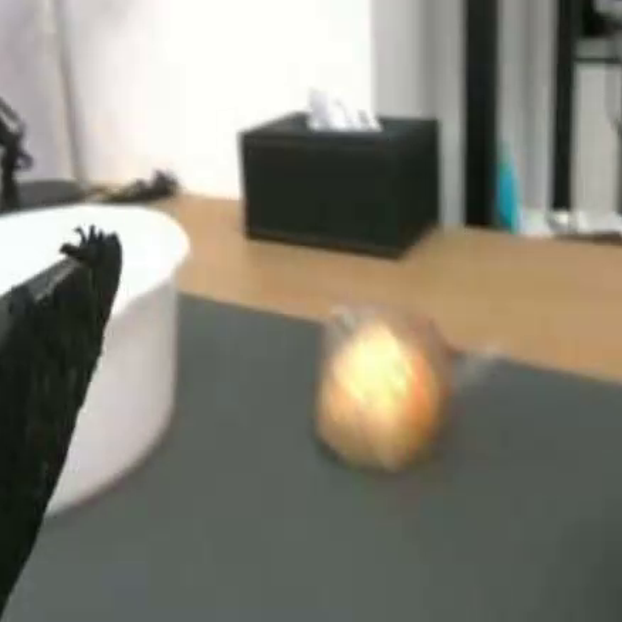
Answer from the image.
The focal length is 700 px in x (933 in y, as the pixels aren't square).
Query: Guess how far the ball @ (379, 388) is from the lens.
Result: 0.415 metres
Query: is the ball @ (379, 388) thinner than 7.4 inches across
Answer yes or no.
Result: yes
